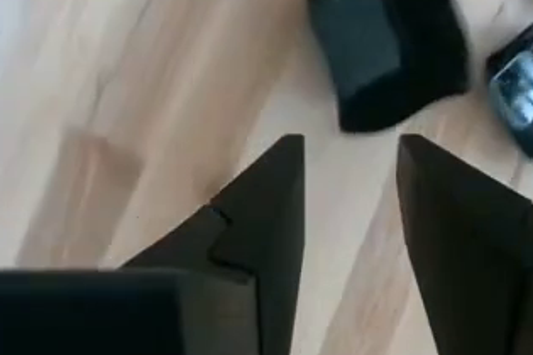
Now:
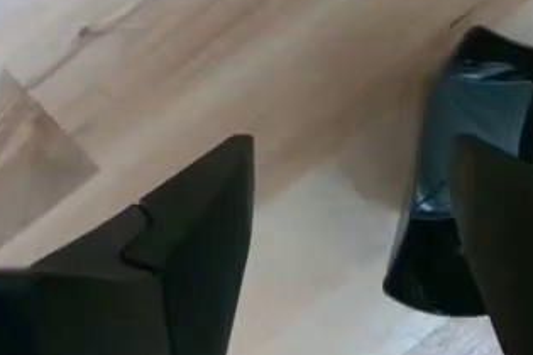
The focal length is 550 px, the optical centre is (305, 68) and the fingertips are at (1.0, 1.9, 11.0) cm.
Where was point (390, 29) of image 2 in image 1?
out of view
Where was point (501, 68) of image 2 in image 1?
out of view
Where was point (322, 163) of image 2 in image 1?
[274, 89]
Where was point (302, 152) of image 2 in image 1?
[259, 87]
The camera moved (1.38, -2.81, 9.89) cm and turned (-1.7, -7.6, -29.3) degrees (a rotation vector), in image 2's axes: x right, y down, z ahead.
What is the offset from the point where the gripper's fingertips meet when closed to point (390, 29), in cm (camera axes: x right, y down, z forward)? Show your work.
Same point in image 1: out of view, so can't triangulate
Depth by eye ≈ 18.0 cm
Right of the camera = (x - centre x) × depth / focal length = (390 - 305) × 18.0 / 550 = 2.8 cm
Down from the camera = (y - centre y) × depth / focal length = (29 - 68) × 18.0 / 550 = -1.3 cm
Offset = (right, down, depth) - fingertips = (2.8, -1.3, 18.0) - (1.0, 1.9, 11.0) = (1.8, -3.2, 7.0) cm
Between the fingers? no
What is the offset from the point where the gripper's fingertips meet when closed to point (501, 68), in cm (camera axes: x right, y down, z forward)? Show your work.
Same point in image 1: out of view, so can't triangulate
Depth by eye ≈ 15.5 cm
Right of the camera = (x - centre x) × depth / focal length = (501 - 305) × 15.5 / 550 = 5.5 cm
Down from the camera = (y - centre y) × depth / focal length = (68 - 68) × 15.5 / 550 = 0.0 cm
Offset = (right, down, depth) - fingertips = (5.5, 0.0, 15.5) - (1.0, 1.9, 11.0) = (4.5, -1.9, 4.5) cm
Between the fingers? no
